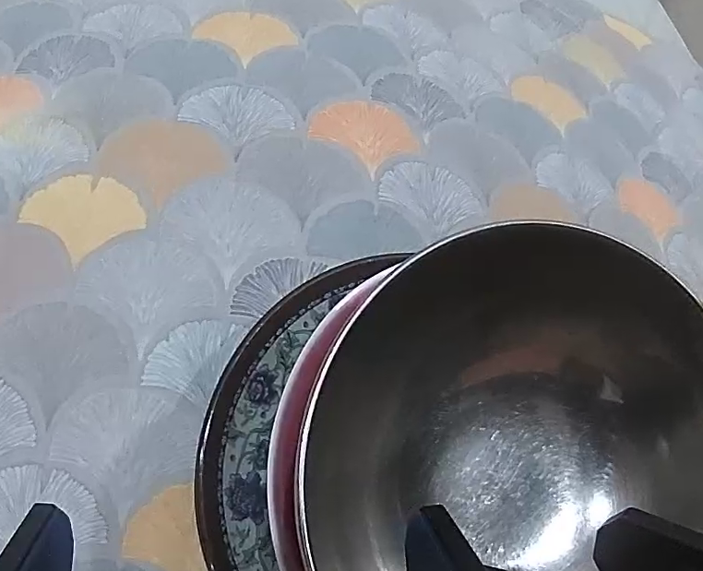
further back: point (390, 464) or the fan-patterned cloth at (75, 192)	the fan-patterned cloth at (75, 192)
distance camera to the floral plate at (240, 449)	187 millimeters
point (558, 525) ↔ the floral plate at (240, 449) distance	109 millimeters
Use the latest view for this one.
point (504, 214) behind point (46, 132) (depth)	50 millimeters
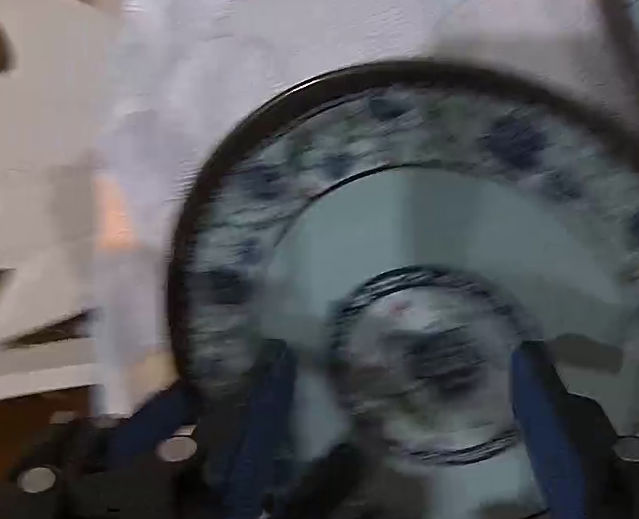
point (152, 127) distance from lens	140 millimeters
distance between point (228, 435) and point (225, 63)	90 millimeters
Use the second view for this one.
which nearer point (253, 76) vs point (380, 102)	point (380, 102)
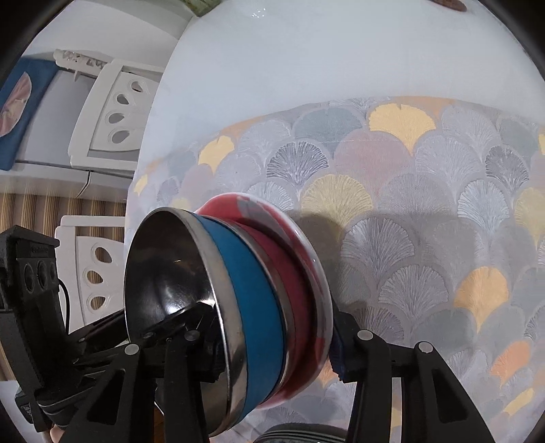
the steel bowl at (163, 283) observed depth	140 millimeters
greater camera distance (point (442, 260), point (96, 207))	point (96, 207)
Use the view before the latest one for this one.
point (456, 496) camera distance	122 millimeters
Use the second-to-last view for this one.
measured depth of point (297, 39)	110 millimeters
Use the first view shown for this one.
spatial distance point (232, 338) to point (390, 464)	116 millimeters
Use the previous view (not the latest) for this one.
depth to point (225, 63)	122 millimeters
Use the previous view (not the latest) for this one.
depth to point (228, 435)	86 millimeters
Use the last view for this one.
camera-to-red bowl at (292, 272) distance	96 millimeters
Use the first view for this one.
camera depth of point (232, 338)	222 millimeters
